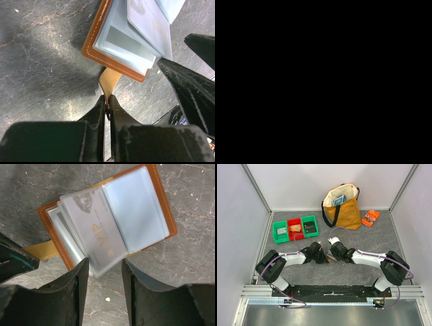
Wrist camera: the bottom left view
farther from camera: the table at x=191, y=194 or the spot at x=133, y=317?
My answer is the table at x=191, y=194.
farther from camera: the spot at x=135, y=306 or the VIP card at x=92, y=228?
My answer is the VIP card at x=92, y=228.
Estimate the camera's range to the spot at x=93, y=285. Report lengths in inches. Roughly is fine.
Roughly 8 inches.
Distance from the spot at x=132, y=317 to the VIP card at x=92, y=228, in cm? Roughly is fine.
~10 centimetres
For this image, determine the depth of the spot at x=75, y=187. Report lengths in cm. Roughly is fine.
Close to 16 centimetres.
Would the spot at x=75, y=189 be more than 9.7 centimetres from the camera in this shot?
yes
